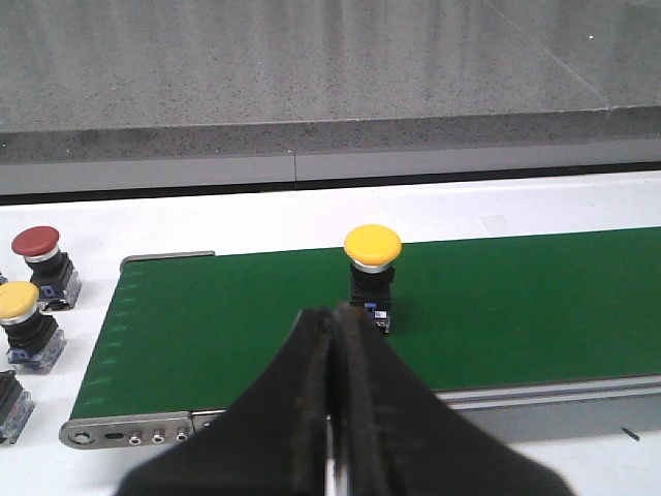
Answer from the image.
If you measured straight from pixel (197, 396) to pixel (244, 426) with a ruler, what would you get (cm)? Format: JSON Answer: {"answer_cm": 28.4}
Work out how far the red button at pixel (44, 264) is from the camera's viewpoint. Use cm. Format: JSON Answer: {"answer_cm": 45.0}
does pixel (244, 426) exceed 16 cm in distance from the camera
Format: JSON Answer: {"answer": false}
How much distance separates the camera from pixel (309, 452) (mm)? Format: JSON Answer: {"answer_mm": 65}
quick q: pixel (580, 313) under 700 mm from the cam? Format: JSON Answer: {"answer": true}
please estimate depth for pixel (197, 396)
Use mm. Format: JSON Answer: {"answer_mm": 330}
